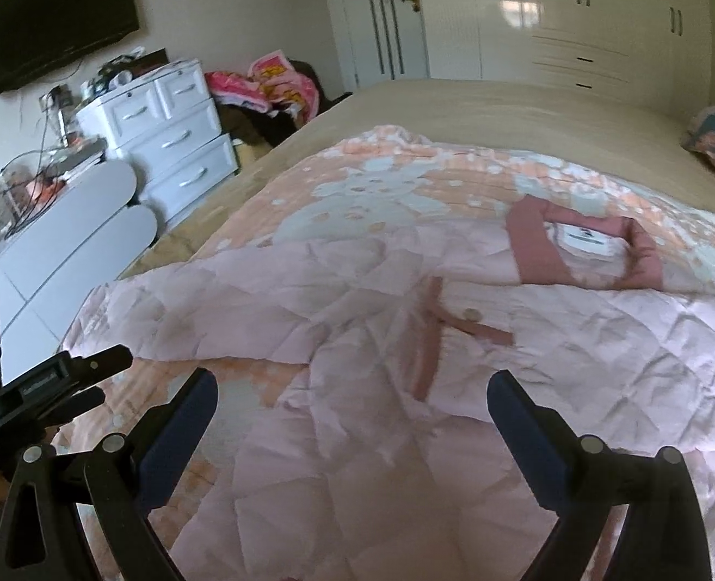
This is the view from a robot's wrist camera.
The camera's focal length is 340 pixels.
In camera coordinates, the bed seen at (464, 102) has a depth of 97.6 centimetres.
The z-distance from the camera to the pink jacket seen at (367, 467) is 22.3 centimetres.
The bed seen at (464, 102) and the pink jacket seen at (367, 467) are 114.0 centimetres apart.
Between point (535, 245) and point (186, 134), the more distant from the lens is point (186, 134).
For point (596, 379) versus point (104, 303), the deeper object is point (104, 303).
Along the camera's viewing axis, point (131, 369) is 34.0 centimetres out.
The Euclidean distance from point (535, 245) to point (186, 134) measures 139.9 centimetres.
Of point (405, 511) and point (477, 276), the camera is farther from point (477, 276).
